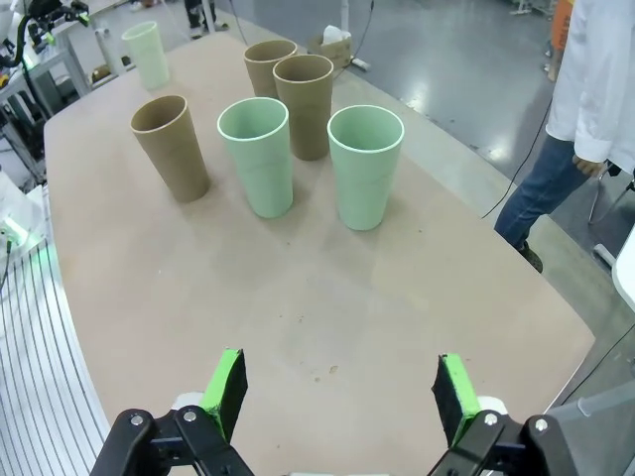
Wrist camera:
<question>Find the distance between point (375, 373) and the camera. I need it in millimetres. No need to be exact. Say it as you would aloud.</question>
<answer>four hundred millimetres</answer>
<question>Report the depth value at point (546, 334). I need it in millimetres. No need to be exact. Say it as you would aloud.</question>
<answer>four hundred four millimetres</answer>
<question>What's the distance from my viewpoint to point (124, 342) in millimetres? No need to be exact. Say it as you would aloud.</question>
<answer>four hundred thirty-two millimetres</answer>
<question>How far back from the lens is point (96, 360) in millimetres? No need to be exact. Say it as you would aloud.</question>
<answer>four hundred twenty millimetres</answer>
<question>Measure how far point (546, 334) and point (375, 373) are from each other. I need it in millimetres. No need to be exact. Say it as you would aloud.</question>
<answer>two hundred forty-three millimetres</answer>
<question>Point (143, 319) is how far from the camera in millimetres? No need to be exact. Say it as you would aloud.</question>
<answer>four hundred forty-nine millimetres</answer>
